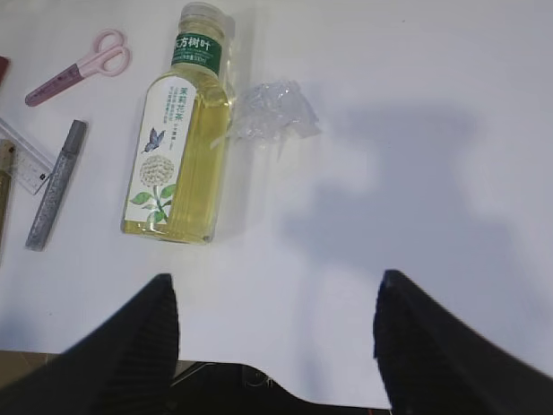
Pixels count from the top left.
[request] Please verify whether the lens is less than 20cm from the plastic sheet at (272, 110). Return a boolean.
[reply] False
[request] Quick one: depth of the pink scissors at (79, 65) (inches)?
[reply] 17.6in
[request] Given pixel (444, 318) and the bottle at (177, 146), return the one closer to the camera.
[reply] Pixel (444, 318)
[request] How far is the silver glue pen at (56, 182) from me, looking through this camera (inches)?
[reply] 16.7in
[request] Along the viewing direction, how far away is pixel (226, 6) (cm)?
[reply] 42.0cm
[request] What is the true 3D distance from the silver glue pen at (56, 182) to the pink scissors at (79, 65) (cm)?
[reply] 12.3cm
